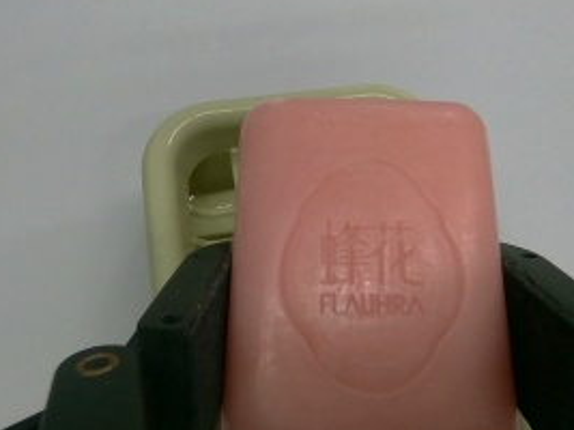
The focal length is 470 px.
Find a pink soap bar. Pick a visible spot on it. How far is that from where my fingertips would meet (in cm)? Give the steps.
Where the fingertips would meet: pixel (349, 280), depth ≈ 11.4 cm
Pink soap bar: pixel (370, 394), depth ≈ 7.8 cm
Ahead = object depth − fingertip depth = 7.8 − 11.4 = -3.6 cm
Right of the fingertips ≈ 0.1 cm
Down from the fingertips ≈ 1.7 cm
Straight-line distance = √(ahead² + right² + down²) = √((-3.6)² + 0.1² + 1.7²) = 4.0 cm
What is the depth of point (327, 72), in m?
0.176
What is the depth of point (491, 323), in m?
0.083
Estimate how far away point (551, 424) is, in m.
0.075
